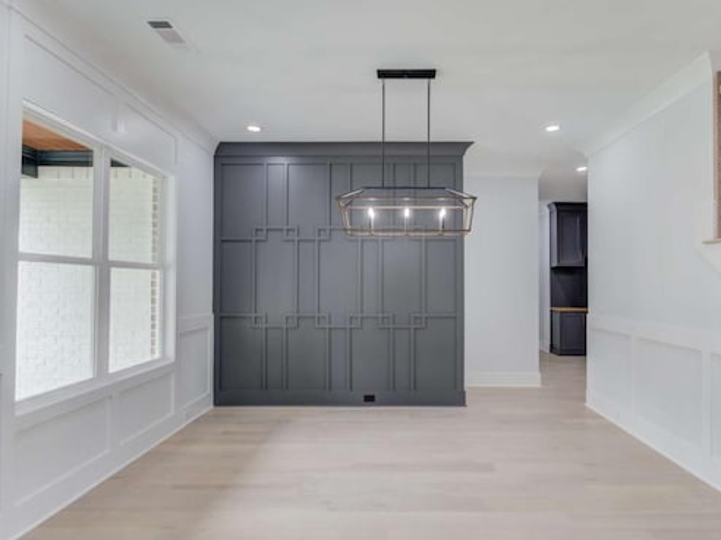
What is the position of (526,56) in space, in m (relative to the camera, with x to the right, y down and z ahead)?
(1.11, -1.42, 2.77)

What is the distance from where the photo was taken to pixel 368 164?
15.7 ft

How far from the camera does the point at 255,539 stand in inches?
90.7

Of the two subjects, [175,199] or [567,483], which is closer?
[567,483]

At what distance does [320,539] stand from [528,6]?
10.0 ft

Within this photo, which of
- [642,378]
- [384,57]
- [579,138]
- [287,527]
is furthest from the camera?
[579,138]

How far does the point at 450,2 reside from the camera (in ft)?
7.43

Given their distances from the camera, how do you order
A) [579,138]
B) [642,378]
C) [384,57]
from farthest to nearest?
[579,138], [642,378], [384,57]

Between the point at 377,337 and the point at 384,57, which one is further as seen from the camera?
the point at 377,337

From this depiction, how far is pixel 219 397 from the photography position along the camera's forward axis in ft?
15.9

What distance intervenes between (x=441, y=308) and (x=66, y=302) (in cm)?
332

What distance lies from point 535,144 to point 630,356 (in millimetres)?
2421

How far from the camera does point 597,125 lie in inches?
155

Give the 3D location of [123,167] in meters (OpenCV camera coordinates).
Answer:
(-1.78, -0.78, 3.44)

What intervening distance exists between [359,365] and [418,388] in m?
0.69

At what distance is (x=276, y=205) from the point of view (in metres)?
4.88

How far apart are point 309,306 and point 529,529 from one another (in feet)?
10.2

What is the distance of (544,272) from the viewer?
825 centimetres

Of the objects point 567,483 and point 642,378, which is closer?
point 567,483

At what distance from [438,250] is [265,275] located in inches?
76.4

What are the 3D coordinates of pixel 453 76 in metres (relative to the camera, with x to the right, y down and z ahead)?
(0.69, -1.43, 3.11)

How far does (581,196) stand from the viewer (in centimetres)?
731

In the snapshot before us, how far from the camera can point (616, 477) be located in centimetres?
283
